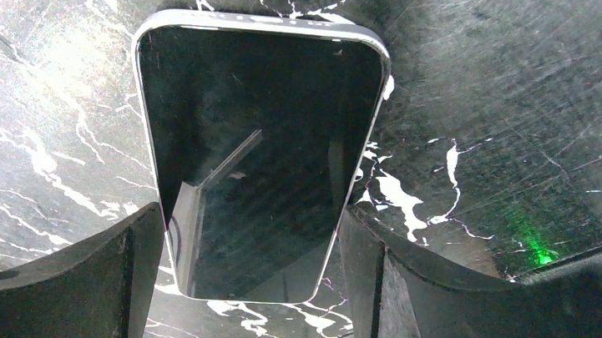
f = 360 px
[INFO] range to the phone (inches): 4.2
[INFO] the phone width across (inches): 2.8
